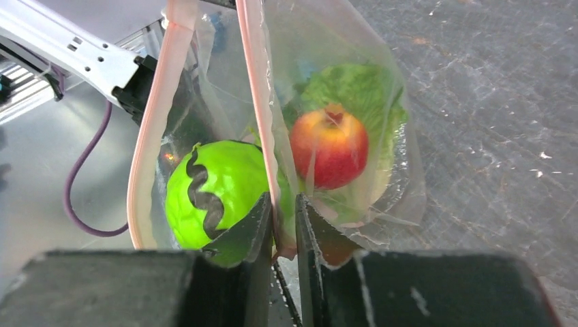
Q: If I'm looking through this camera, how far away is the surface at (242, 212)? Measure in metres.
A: 0.154 metres
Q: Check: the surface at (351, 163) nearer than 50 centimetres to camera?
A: yes
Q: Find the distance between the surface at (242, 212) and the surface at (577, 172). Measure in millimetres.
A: 399 millimetres
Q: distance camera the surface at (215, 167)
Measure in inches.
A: 6.4 inches
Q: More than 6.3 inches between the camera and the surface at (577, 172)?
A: yes
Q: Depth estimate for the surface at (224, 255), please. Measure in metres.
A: 0.074 metres
